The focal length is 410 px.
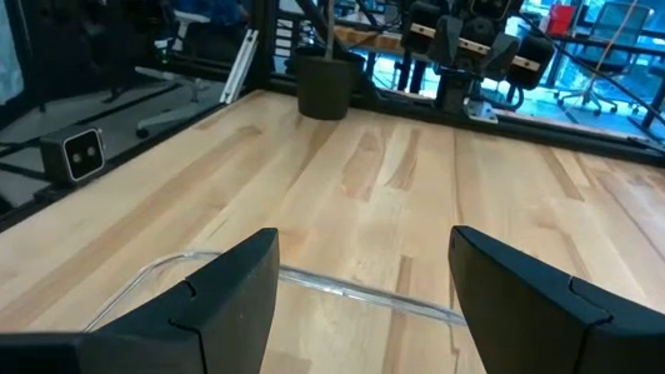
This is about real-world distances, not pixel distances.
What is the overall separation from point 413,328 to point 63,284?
25.3 centimetres

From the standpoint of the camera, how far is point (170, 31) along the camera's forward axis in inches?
31.56

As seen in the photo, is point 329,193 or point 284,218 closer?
point 284,218

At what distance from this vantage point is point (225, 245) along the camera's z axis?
1.163ft

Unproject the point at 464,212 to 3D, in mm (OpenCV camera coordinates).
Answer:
(147, 28, 456)

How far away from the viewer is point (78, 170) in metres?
0.394

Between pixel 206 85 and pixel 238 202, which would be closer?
pixel 238 202

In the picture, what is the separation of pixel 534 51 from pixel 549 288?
20.74 inches

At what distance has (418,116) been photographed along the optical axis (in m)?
0.729

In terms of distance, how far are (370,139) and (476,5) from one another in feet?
0.753

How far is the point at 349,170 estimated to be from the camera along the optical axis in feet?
1.681

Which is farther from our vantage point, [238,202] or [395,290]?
[238,202]

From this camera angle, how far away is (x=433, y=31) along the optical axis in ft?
1.763

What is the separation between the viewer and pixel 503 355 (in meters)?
0.088

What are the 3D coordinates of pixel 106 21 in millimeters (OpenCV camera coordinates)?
(-364, -266, 654)

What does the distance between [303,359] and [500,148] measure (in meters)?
0.518

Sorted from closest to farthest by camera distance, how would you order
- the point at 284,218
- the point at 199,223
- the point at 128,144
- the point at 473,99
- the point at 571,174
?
the point at 199,223 < the point at 284,218 < the point at 128,144 < the point at 571,174 < the point at 473,99

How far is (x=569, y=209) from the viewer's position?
1.619 feet

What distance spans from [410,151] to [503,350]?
20.47 inches

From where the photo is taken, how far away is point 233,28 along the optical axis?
2.514 feet

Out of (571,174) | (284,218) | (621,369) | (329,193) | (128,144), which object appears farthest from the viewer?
(571,174)

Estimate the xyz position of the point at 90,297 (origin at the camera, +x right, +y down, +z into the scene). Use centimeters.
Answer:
(-16.9, 7.7, 28.7)

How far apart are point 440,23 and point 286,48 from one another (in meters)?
0.365
